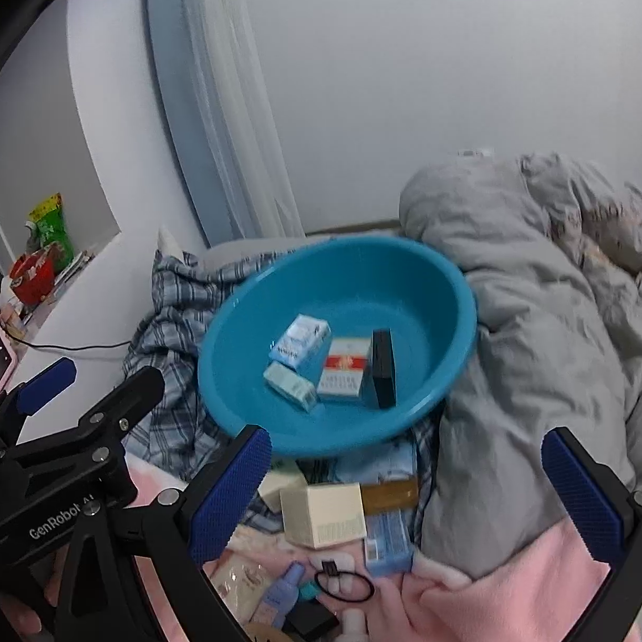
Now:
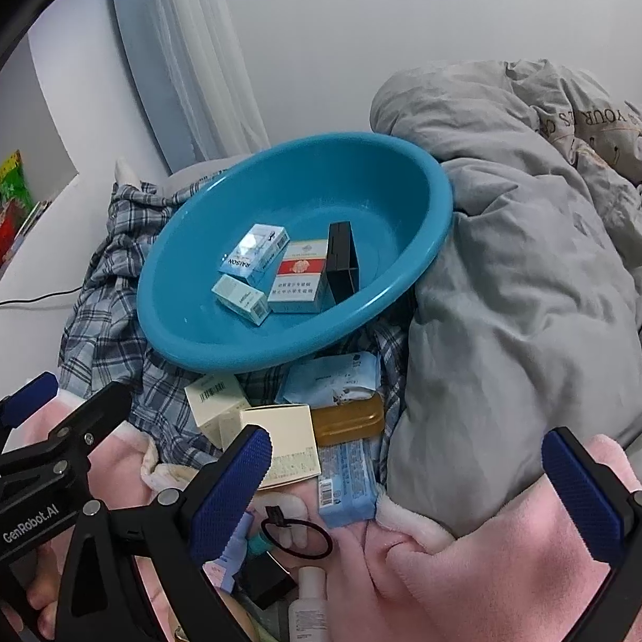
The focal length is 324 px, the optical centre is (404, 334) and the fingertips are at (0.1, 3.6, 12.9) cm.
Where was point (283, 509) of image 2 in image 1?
[337, 563]
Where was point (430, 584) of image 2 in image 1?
[457, 611]
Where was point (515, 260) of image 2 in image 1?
[524, 375]
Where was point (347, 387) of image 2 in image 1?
[390, 470]
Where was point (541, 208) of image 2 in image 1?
[548, 327]
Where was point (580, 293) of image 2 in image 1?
[574, 399]
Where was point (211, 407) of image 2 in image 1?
[272, 481]
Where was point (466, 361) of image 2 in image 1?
[485, 454]
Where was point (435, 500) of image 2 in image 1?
[459, 554]
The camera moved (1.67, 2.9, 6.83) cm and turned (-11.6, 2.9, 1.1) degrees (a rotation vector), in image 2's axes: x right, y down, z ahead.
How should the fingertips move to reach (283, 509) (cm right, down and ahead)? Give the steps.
Match in image 1: (337, 563)
Lens distortion: too large to triangulate
Depth ≈ 19.1 cm
Right of the camera ≈ -8.4 cm
Down from the camera ≈ 12.2 cm
From the fingertips = (right, down, depth) − fingertips = (-8.4, 12.2, 19.1) − (0.1, 3.6, 12.9) = (-8.5, 8.6, 6.2) cm
Is that point where the fingertips would close? no
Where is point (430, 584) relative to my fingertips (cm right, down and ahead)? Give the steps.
Match in image 1: (457, 611)
Lens distortion: too large to triangulate
Depth ≈ 11.9 cm
Right of the camera ≈ 1.3 cm
Down from the camera ≈ 11.8 cm
From the fingertips = (right, down, depth) − fingertips = (1.3, 11.8, 11.9) − (0.1, 3.6, 12.9) = (1.2, 8.2, -1.0) cm
Is that point where the fingertips would close? no
